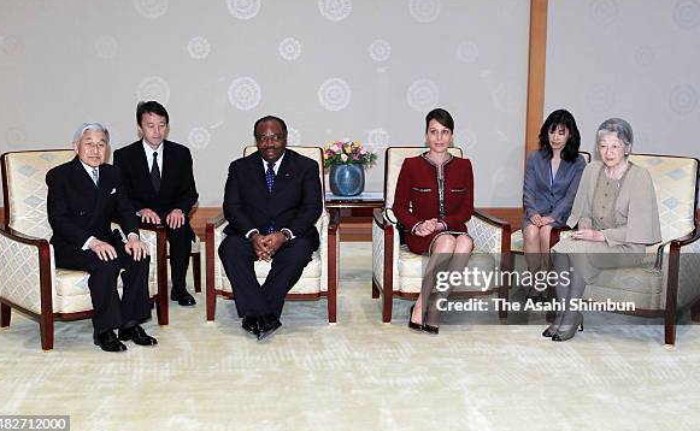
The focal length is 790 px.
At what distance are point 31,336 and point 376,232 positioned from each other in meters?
2.19

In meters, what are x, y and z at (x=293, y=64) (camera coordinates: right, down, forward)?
(-0.54, -1.45, 7.55)

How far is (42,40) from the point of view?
7.44 m

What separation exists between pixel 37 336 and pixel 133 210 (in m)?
0.91

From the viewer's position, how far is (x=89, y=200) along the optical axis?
4.56 m

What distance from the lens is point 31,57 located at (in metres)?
7.46

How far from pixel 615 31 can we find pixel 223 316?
4912 millimetres

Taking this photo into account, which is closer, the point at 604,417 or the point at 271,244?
the point at 604,417

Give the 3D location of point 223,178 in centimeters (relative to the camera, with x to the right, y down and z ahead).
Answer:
(-124, -36, 775)

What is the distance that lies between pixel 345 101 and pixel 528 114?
5.90 ft

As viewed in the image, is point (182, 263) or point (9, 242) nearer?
point (9, 242)

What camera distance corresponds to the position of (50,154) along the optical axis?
494cm

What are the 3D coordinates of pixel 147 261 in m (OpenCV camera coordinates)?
(-1.17, 0.27, 4.58)

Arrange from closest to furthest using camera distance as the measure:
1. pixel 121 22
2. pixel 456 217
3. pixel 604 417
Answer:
pixel 604 417 < pixel 456 217 < pixel 121 22

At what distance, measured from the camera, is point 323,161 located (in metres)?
5.63

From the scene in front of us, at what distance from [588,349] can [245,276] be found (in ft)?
6.56

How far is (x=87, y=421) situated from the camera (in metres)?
3.36

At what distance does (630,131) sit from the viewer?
15.0 feet

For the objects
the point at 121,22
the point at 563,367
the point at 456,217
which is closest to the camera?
the point at 563,367

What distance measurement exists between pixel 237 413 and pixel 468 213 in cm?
216

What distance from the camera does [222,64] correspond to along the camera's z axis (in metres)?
7.53

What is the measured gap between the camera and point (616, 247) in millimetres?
4533
